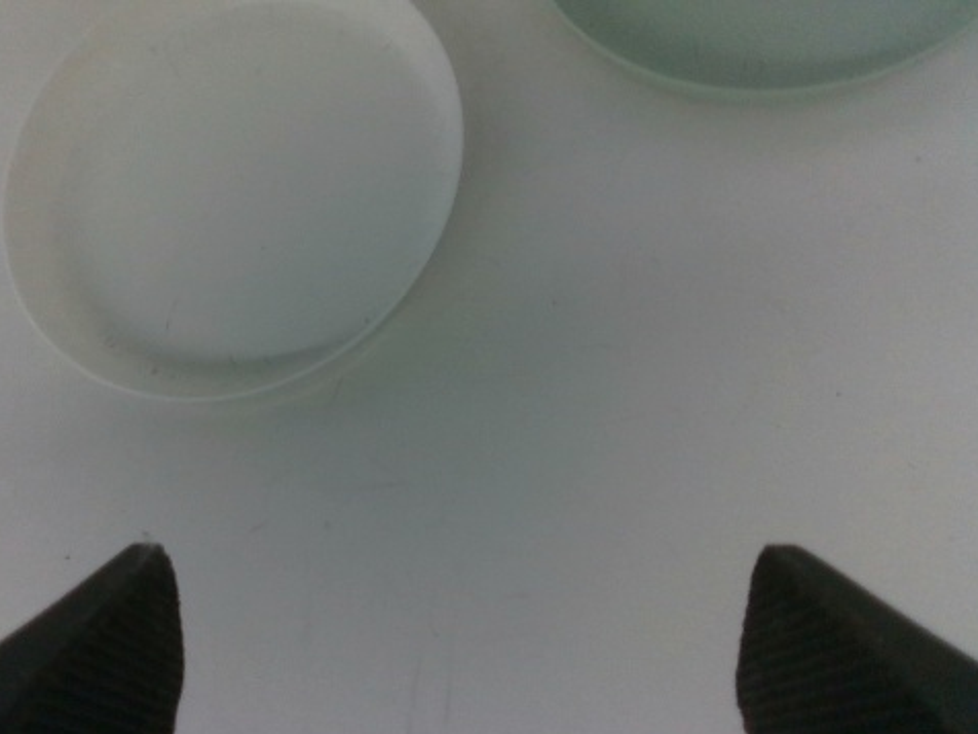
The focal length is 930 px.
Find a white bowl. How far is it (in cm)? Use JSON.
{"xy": [239, 196], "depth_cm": 37.2}
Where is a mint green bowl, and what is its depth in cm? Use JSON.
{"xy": [771, 38], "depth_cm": 34.3}
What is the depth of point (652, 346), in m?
0.319
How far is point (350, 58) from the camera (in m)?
0.381
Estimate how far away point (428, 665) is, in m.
0.307
